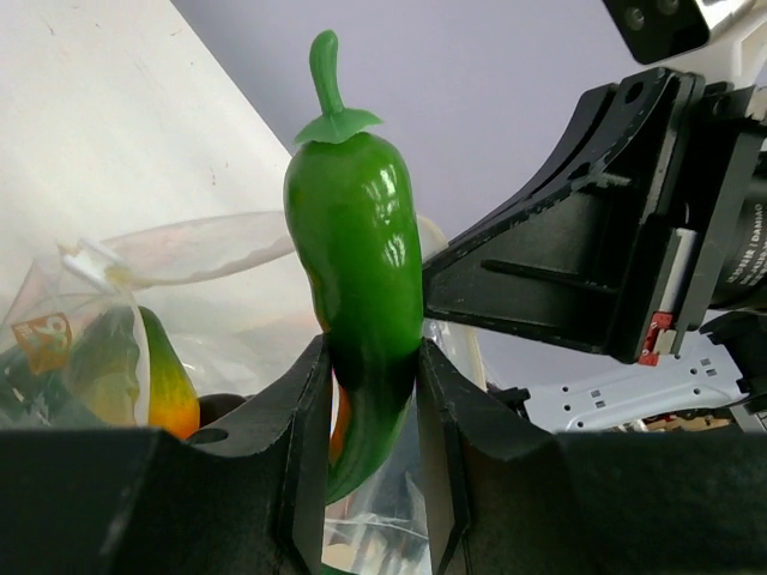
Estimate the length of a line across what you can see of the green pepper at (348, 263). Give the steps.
True span ≈ 2.9 cm
Edge pixels: (305, 270), (420, 253)
Span in the image = sqrt((420 - 305)^2 + (270 - 253)^2) = 116 px
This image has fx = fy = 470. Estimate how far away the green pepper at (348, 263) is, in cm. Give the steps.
Distance from the camera = focal length * true span / span in the image = 470 * 2.9 / 116 = 11.8 cm
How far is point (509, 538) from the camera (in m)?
0.050
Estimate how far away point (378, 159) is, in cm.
10.2
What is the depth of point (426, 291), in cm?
16.8
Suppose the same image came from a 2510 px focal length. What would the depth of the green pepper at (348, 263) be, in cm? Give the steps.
Distance from the camera = focal length * true span / span in the image = 2510 * 2.9 / 116 = 62.8 cm
